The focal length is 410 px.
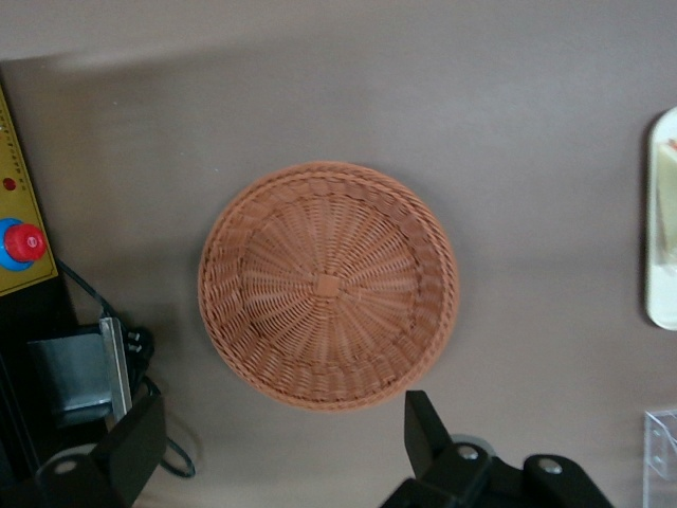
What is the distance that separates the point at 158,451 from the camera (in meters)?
0.136

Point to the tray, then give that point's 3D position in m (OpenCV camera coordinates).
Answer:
(656, 297), at (0.386, 0.047, 0.500)

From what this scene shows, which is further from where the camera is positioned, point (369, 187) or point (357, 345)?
point (357, 345)

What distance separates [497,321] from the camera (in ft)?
1.700

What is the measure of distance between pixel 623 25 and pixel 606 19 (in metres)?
0.020

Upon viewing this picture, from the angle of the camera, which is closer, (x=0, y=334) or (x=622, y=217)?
(x=0, y=334)

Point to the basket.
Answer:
(327, 285)

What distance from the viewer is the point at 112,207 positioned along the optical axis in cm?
50.1

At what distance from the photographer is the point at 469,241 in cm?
49.7

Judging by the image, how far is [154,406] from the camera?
0.134m

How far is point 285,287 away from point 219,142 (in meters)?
0.188

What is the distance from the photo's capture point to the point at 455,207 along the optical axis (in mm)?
488

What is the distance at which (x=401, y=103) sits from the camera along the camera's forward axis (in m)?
0.464

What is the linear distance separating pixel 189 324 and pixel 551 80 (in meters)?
0.521

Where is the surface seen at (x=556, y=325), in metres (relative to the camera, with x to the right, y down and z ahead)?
(0.273, 0.084, 0.517)

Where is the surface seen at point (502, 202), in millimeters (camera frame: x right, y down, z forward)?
(191, -67, 485)

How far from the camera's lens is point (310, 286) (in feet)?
1.642

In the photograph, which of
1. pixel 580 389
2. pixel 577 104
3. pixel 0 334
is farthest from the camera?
pixel 580 389

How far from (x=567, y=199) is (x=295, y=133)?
32.9 centimetres
